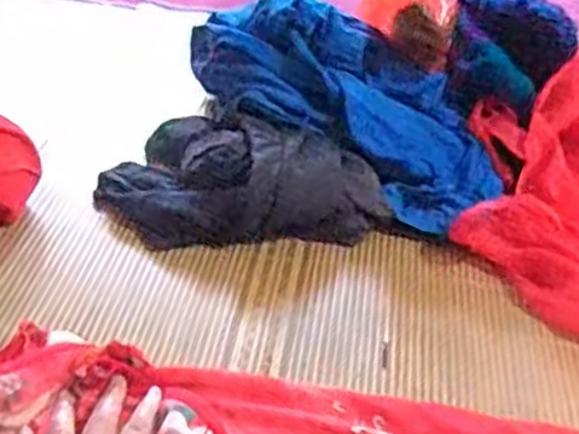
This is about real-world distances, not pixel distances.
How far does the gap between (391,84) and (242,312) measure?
12.06 inches

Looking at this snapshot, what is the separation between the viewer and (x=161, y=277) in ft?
2.404

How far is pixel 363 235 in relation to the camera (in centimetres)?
79.2

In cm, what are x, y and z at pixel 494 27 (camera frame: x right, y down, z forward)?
(20.9, -19.2, 84.2)

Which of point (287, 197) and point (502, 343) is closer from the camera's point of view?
point (502, 343)

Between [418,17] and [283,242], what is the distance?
0.874 feet

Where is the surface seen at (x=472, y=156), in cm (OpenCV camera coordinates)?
(18.4, -6.0, 82.4)

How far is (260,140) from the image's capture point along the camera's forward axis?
2.552ft

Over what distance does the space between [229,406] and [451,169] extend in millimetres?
350

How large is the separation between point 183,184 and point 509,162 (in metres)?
0.324

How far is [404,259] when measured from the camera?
0.772 meters

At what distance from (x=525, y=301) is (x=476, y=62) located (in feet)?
0.865

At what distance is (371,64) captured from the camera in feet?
2.839

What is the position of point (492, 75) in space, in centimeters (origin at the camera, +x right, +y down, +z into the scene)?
(20.7, -14.3, 84.1)

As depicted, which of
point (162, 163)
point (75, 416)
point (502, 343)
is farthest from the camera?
point (162, 163)

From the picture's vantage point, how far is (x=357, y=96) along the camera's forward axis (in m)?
0.828

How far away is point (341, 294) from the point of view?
0.715 m

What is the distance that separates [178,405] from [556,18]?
0.522m

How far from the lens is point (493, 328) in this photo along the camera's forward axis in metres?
0.696

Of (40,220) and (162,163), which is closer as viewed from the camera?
(40,220)

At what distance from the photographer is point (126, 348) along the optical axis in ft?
2.001

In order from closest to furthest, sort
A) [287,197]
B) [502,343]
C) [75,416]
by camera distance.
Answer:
[75,416], [502,343], [287,197]
